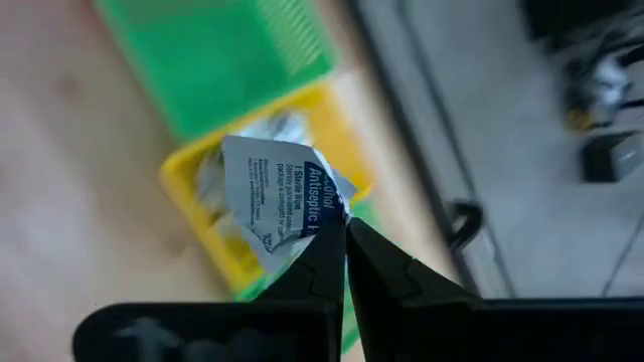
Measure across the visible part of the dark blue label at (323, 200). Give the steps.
Physical size ≈ 1.2 cm
Edge pixels: (304, 199), (340, 201)
Size in the image = √((340 - 304)² + (201 - 199)²) = 36 px
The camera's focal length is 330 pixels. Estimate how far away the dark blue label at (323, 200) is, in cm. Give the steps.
Distance = focal length × physical size / size in the image = 330 × 1.2 / 36 = 11.0 cm
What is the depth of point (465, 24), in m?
2.00
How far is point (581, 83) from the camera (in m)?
2.60
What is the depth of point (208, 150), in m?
0.27
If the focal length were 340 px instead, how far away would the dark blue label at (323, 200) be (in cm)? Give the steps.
Distance = focal length × physical size / size in the image = 340 × 1.2 / 36 = 11.3 cm
